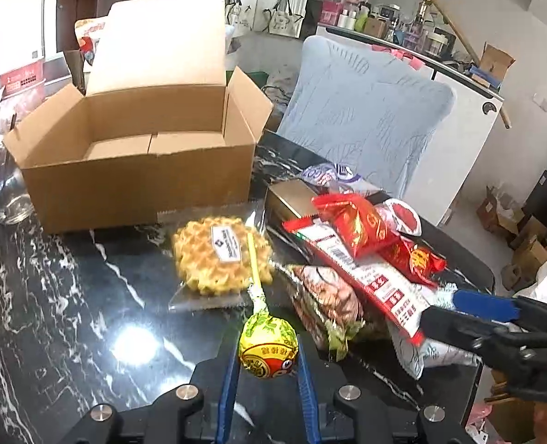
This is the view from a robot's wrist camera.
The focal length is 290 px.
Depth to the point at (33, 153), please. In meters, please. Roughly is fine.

It's about 0.21 meters away.

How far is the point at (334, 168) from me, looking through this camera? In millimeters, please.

Around 334 millimeters.

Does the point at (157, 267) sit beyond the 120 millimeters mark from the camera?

Yes.

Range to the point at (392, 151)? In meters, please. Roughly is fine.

0.66 meters.

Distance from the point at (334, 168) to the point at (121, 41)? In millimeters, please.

~423 millimeters

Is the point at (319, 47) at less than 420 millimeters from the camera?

No.

